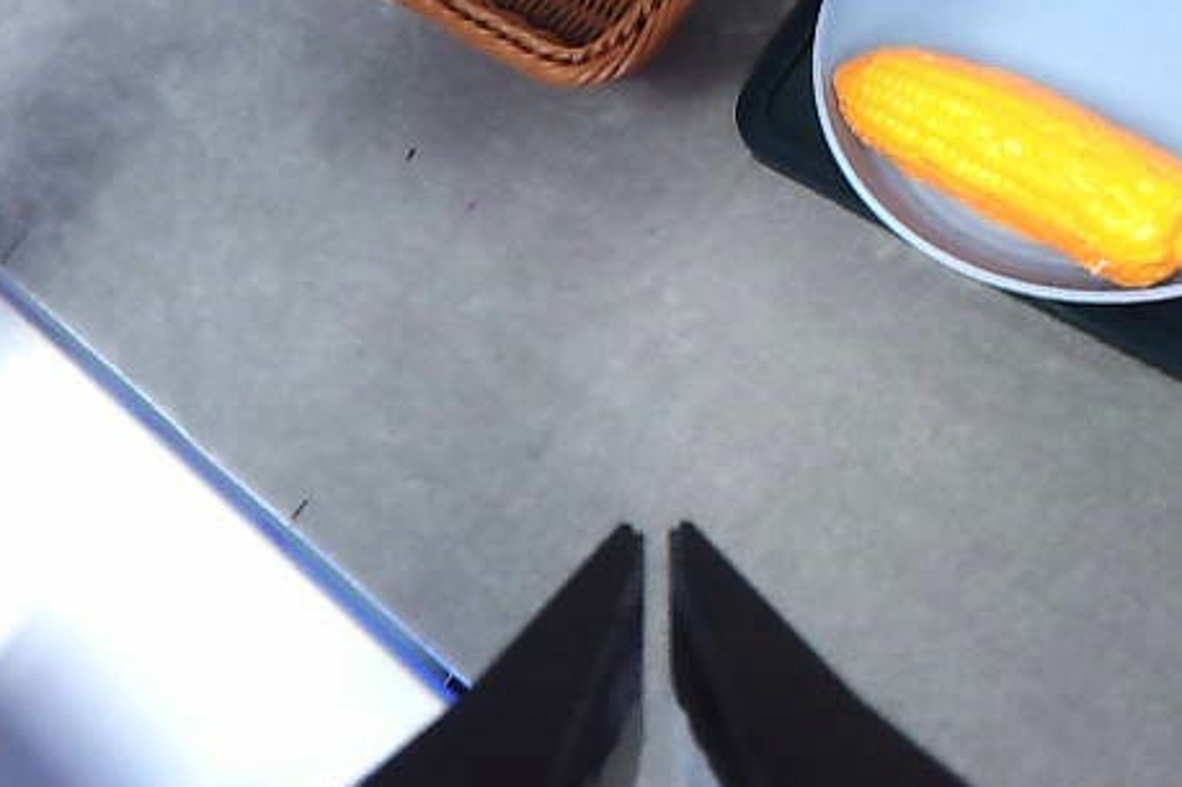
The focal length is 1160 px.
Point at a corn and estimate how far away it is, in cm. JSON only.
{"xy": [971, 127], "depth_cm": 38.8}
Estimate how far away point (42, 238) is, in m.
0.567
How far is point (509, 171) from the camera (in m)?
0.497
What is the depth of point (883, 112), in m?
0.408
